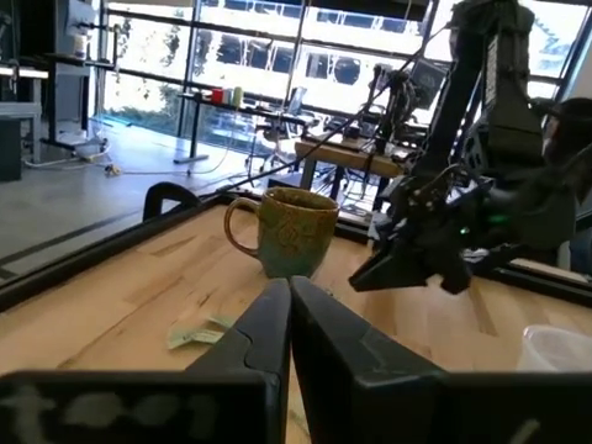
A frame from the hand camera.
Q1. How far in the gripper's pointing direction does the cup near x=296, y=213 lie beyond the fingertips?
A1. around 374 millimeters

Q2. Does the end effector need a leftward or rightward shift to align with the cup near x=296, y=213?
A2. right

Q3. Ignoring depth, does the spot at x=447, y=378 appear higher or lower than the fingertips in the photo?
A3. lower

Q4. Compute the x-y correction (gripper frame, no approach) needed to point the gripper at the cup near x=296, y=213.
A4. 38 millimeters to the right; 99 millimeters down

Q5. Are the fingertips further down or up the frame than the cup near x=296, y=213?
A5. down

